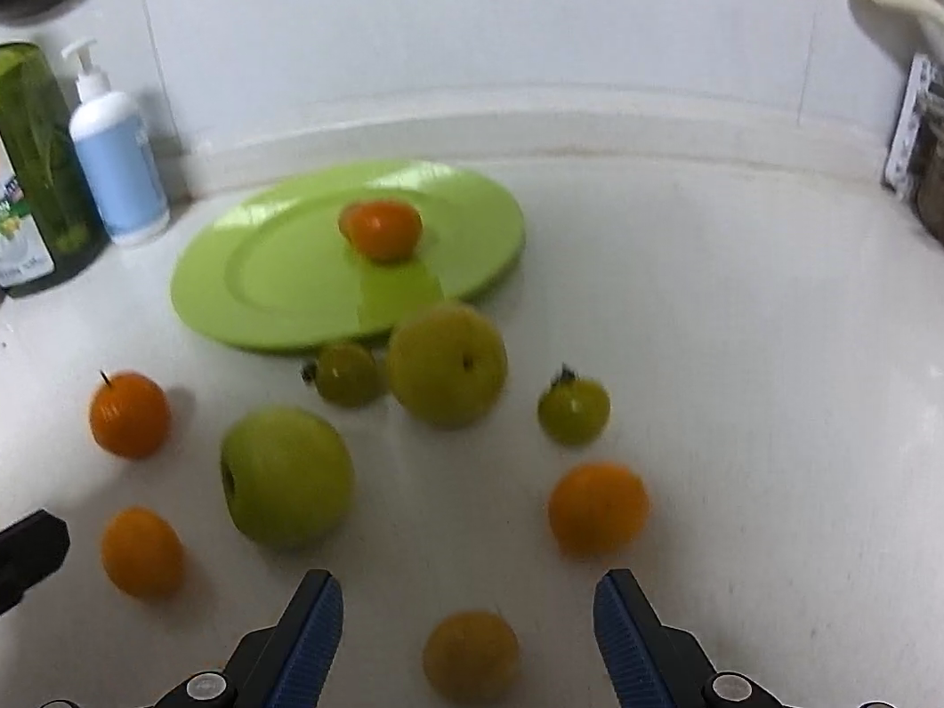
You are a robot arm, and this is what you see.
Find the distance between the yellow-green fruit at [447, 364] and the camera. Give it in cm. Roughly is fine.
20 centimeters.

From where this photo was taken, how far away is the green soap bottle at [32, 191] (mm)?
296 millimeters.

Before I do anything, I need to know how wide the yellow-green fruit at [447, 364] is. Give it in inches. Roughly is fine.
2 inches.

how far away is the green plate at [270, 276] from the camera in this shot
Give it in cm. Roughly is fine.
32 centimeters.

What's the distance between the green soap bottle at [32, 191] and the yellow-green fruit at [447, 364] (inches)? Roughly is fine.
15 inches.

